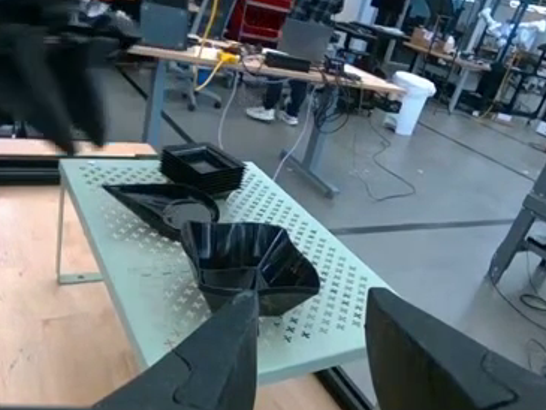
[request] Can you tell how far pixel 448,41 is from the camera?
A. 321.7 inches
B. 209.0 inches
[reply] B
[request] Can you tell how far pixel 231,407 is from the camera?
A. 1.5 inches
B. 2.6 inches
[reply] B
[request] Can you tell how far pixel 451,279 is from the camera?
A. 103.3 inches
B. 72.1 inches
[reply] A
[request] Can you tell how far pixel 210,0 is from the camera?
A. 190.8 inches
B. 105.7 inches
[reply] B
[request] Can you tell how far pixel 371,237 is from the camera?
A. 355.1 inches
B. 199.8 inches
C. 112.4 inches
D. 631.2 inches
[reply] C
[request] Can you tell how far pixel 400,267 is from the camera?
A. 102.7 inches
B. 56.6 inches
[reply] A
